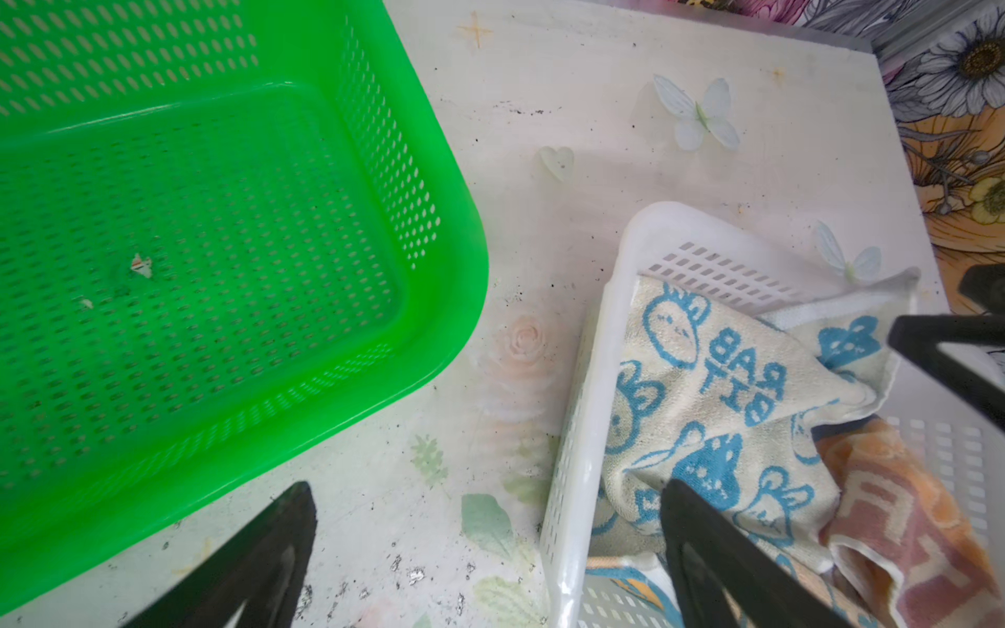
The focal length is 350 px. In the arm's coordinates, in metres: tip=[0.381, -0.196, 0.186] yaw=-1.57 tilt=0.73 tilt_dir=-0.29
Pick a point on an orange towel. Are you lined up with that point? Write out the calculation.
Orange towel: pixel (896, 517)
Where the gripper would land if lowered vertically: (427, 433)
Error right in the image ≈ 0.312 m
Error up in the image ≈ -0.051 m
Image right, in the arm's axes = (cos(yaw), sin(yaw)) = (cos(-1.57), sin(-1.57)) = (0.001, -1.000)
Image up, in the arm's axes = (-sin(yaw), cos(yaw)) = (1.000, 0.001)
Move = error right * image right + error up * image up = 0.312 * (0.001, -1.000) + (-0.051) * (1.000, 0.001) = (-0.051, -0.312) m
Target = tip + move = (0.381, -0.196) + (-0.051, -0.312) = (0.330, -0.508) m
Length of the move = sqrt((-0.051)^2 + (-0.312)^2) = 0.316 m
Lined up (within 0.02 m)? 0.316 >= 0.02, so no
